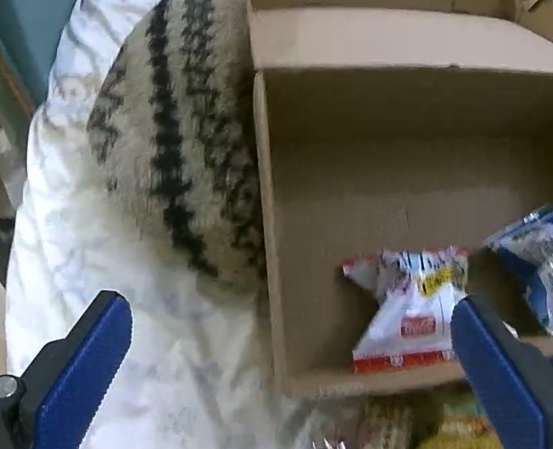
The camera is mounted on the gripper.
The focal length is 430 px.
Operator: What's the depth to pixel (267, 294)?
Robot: 0.320 meters
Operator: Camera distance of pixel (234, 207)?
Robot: 0.290 meters
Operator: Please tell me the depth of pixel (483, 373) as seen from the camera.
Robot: 0.091 meters
